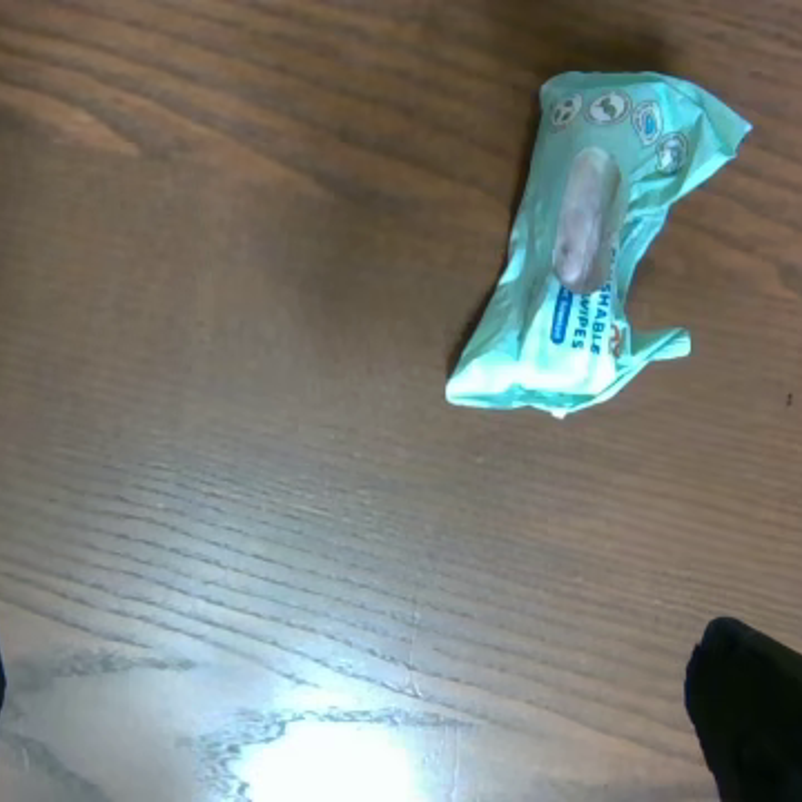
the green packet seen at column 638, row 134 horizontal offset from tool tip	9.3 cm right
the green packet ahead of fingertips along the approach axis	16.6 cm
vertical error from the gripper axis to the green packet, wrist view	4.9 cm up
